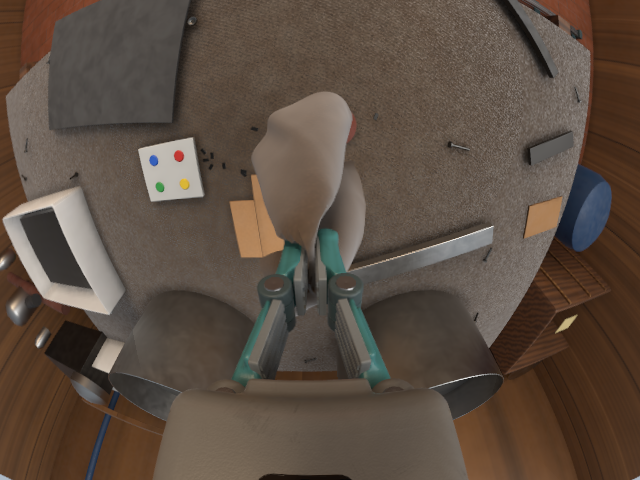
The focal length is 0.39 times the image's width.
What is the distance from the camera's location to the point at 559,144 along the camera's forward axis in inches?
16.79

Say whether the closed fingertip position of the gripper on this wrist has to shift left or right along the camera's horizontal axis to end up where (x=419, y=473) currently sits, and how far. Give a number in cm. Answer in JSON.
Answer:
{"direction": "right", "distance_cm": 2.4}

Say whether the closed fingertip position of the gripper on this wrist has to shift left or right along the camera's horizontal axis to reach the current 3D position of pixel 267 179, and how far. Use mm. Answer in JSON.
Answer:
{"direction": "left", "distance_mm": 34}

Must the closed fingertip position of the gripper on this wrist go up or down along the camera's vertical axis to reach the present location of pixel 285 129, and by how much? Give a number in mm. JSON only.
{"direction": "up", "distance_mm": 108}

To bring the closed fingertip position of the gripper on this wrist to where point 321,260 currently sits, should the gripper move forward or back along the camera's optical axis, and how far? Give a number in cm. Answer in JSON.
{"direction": "back", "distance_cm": 2.0}

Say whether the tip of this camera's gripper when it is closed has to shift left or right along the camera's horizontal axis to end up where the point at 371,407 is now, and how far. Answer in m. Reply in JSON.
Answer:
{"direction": "right", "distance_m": 0.016}

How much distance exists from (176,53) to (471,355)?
957 millimetres

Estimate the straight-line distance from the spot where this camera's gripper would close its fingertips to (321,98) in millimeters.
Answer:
196

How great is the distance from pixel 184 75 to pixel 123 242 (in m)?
0.528

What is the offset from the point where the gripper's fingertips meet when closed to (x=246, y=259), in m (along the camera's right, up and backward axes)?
(-0.191, -0.041, -0.505)

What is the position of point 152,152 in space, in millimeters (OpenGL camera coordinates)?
(-387, 202, -458)

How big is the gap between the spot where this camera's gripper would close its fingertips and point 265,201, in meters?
0.052

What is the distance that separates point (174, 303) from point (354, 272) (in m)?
0.540

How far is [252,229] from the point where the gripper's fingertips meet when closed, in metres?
0.478

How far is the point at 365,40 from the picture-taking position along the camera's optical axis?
0.369 m

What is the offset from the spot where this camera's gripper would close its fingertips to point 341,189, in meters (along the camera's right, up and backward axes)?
(0.029, 0.069, -0.143)

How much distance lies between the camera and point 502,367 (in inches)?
50.63

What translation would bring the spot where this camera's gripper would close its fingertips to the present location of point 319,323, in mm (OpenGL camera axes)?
(3, -263, -650)

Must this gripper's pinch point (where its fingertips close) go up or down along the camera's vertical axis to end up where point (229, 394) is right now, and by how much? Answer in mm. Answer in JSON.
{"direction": "down", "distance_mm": 27}

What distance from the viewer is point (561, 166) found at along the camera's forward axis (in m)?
0.484
